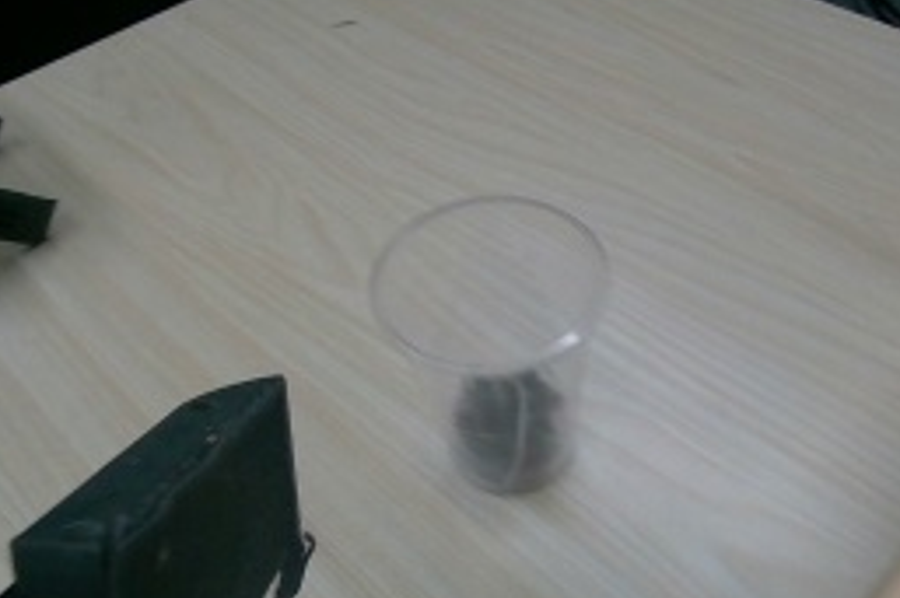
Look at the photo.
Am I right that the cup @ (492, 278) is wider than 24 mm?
yes
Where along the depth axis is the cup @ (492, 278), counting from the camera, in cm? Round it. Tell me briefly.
The cup @ (492, 278) is at a depth of 26 cm.
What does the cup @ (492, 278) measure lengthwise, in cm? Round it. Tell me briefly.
The maximum extent of the cup @ (492, 278) is roughly 9 cm.
